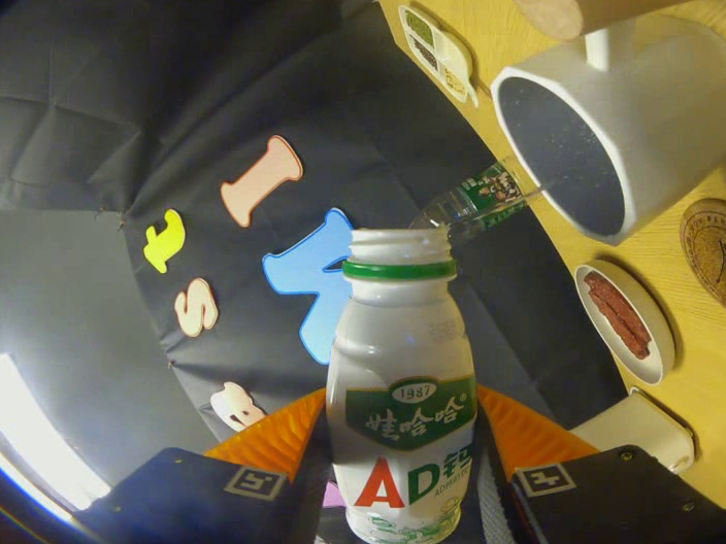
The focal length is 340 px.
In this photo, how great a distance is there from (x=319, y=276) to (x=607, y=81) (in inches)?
31.83

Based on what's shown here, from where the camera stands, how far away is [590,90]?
0.191 ft

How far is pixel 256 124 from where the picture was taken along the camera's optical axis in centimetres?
86.7

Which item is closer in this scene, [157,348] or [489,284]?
[489,284]

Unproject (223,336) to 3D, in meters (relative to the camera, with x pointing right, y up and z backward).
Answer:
(-0.439, -0.231, -0.978)

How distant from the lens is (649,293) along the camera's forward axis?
0.232 meters

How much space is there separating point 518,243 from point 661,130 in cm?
65.0

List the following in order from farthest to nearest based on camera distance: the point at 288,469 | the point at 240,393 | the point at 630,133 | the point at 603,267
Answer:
the point at 240,393 > the point at 603,267 > the point at 288,469 > the point at 630,133

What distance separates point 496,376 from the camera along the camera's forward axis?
678mm

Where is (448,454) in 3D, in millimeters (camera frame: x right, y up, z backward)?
(28, -78, -105)

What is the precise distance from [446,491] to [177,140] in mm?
1189

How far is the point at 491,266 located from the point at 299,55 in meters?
0.871

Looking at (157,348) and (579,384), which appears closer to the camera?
(579,384)

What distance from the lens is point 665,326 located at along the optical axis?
207mm

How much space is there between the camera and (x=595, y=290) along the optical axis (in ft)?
1.117

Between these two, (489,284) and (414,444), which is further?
(489,284)

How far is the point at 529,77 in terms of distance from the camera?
2.78 inches

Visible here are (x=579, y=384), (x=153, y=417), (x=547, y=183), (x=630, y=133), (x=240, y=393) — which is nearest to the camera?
(x=630, y=133)

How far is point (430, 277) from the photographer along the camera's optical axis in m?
0.106

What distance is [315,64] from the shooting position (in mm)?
793

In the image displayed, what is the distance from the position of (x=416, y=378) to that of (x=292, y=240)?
80.3 centimetres

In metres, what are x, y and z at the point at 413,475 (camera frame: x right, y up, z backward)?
(0.015, -0.085, -0.101)

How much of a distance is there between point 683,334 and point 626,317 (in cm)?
9.0
